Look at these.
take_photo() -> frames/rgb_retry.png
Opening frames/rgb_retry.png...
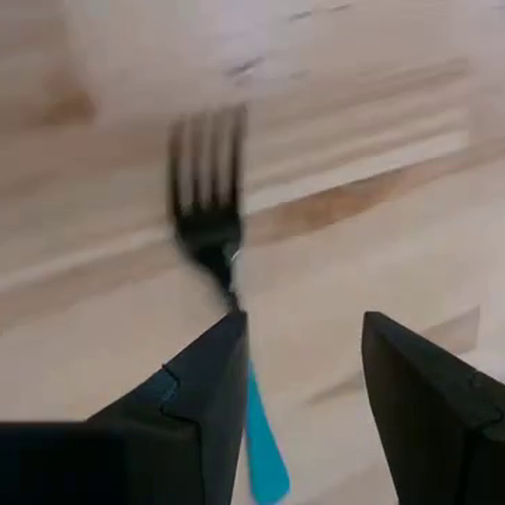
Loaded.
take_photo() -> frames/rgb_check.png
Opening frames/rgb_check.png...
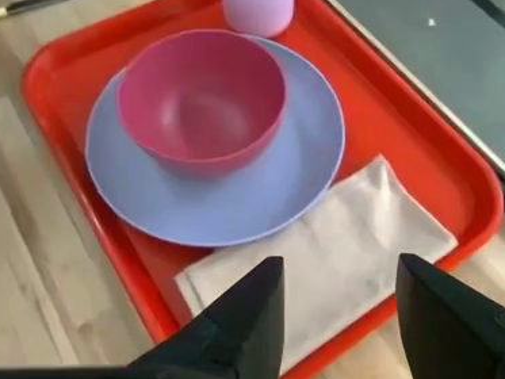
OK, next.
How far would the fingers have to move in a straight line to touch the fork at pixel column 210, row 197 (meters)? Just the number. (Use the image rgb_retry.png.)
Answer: 0.077
